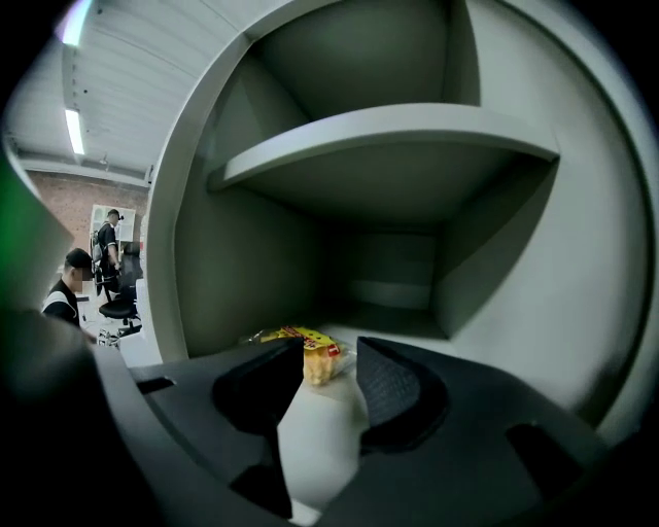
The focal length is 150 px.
Please estimate how far point column 300, row 124 lies from the packet at pixel column 312, row 353.
=> about 37.9 cm
Looking at this photo, what's the depth of point column 348, row 132?
=> about 6.9 cm
Is point column 253, row 352 farther from the camera than the packet at pixel column 312, row 353? True or false?
=> false
